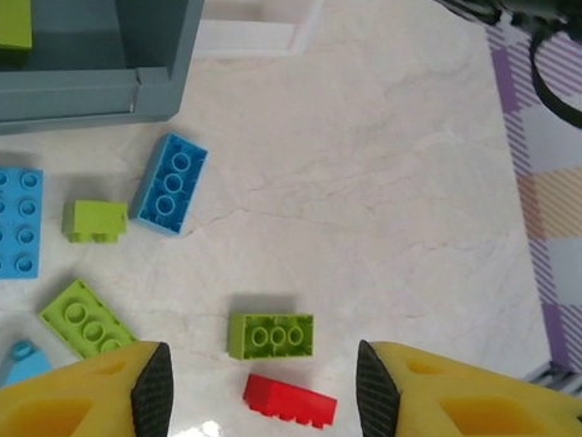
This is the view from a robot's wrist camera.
### Suppose the picture is reflected across a vertical line. Would the lime green brick at (258,336) then sit to the left or right of the blue lego at (160,204)? Format: JSON
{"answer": "left"}

### Measuring each object's horizontal distance from the right edge of the image, which is farther, the blue lego at (160,204) or the lime green brick at (258,336)? Format: JSON
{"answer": "the blue lego"}

